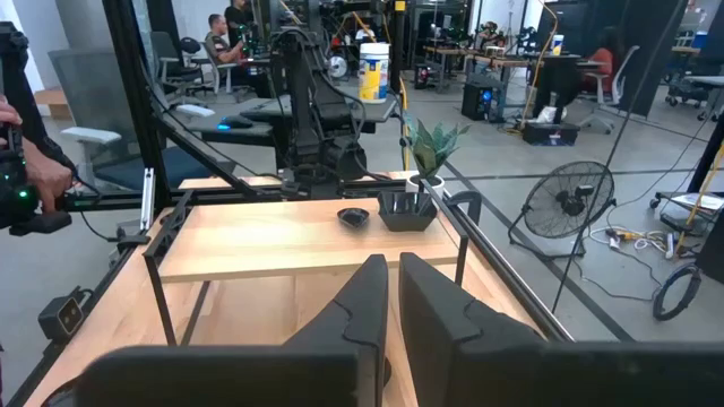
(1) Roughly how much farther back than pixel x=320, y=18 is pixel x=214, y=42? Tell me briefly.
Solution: 8.4 feet.
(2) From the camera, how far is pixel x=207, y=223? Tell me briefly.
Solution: Approximately 1.9 feet.
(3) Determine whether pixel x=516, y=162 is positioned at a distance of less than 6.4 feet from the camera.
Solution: nope
